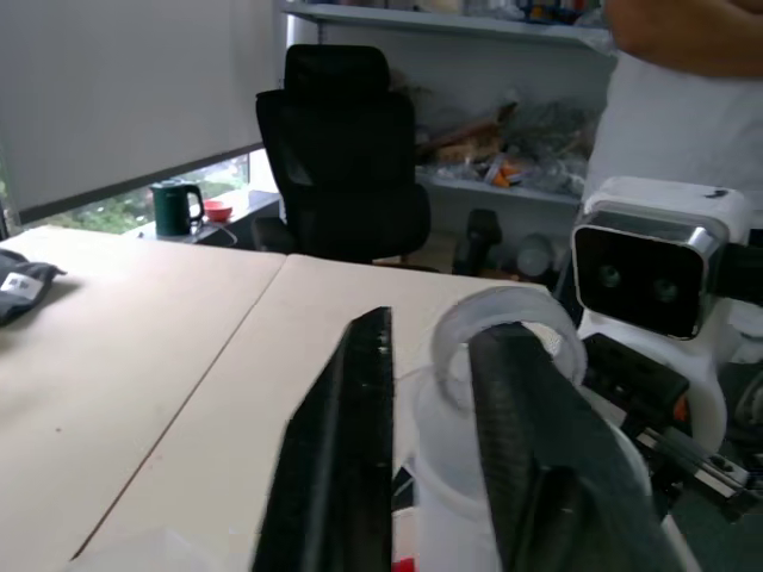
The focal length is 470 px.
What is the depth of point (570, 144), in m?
1.514
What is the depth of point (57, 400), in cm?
37.8
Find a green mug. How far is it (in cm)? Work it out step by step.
Position in the image: (171, 199)
Endpoints: (176, 184), (181, 234)
Apparent size = sqrt((181 - 176)^2 + (234 - 184)^2) = 50 px
True size: about 14.2 cm
Distance from the camera = focal length * true size / apparent size = 470 * 14.2 / 50 = 133.5 cm
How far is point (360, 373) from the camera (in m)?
0.075
